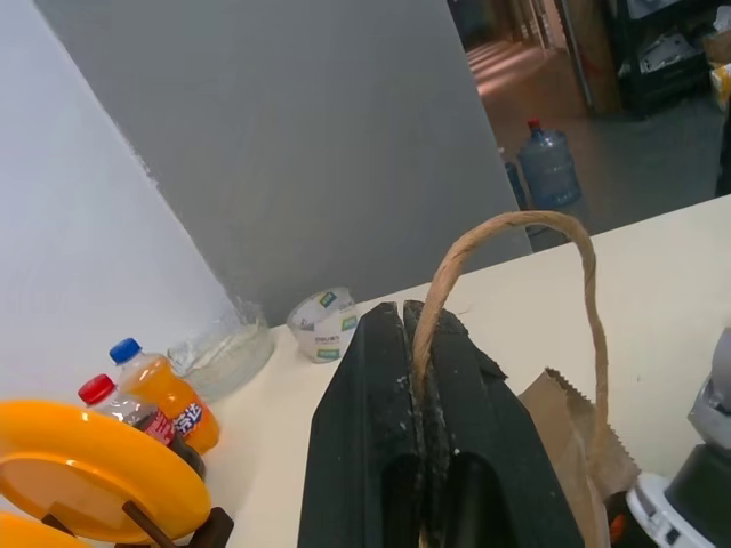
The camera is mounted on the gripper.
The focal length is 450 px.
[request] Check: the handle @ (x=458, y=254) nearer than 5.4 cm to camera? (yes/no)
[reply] No.
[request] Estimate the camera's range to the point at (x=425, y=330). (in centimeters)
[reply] It's 7.4 cm away.
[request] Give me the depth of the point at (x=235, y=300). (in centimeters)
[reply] Estimated at 81.5 cm.
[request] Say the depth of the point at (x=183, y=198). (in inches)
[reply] The depth is 29.7 in.
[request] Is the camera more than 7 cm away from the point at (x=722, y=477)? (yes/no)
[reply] Yes.
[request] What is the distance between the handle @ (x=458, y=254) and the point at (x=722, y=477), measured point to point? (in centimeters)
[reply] ~15.9 cm
